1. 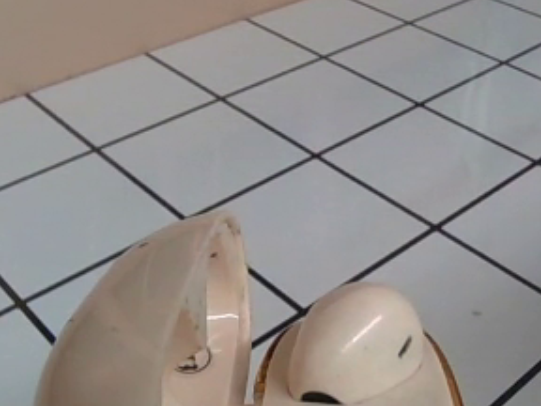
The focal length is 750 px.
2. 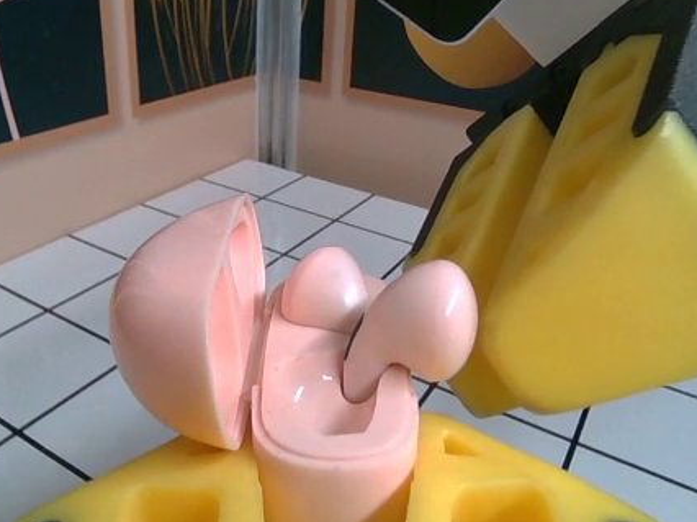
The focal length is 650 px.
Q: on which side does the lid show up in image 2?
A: left
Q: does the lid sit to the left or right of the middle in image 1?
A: left
